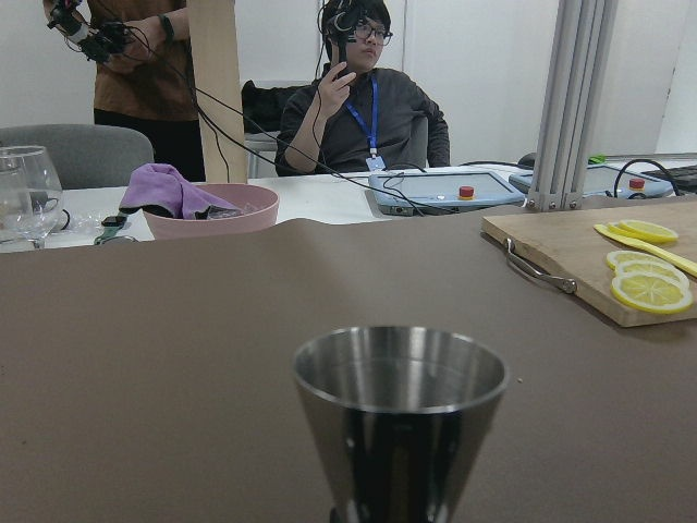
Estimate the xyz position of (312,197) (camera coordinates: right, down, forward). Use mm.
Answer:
(-81, -146, 1112)

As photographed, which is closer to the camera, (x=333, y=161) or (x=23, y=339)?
(x=23, y=339)

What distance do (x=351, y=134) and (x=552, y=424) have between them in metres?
1.395

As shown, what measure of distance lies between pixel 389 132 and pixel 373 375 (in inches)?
59.15

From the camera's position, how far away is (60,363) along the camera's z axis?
13.93 inches

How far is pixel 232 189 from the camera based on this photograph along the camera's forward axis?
0.831m

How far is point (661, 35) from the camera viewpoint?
2.130 m

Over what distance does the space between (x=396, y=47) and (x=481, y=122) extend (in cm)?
61.7

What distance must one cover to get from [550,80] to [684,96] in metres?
2.008

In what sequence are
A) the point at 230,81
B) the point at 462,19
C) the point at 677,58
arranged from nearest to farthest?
the point at 230,81
the point at 677,58
the point at 462,19

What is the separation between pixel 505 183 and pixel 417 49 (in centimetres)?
161.1

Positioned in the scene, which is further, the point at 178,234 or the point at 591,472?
the point at 178,234

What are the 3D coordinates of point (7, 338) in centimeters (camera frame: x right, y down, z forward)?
(-25.9, 5.6, 38.3)

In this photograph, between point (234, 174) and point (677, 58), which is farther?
point (677, 58)

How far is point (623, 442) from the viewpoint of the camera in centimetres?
28.7

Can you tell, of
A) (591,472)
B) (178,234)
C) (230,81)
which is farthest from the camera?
(230,81)

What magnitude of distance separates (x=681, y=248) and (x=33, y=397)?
1.904 feet

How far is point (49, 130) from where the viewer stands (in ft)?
3.792

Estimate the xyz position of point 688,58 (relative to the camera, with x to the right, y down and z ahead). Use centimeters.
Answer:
(141.3, -85.7, 209.2)

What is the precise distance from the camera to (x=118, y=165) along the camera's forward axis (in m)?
1.189

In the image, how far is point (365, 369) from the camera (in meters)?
0.212

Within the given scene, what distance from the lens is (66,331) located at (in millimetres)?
392

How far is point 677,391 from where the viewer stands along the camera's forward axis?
1.081 ft
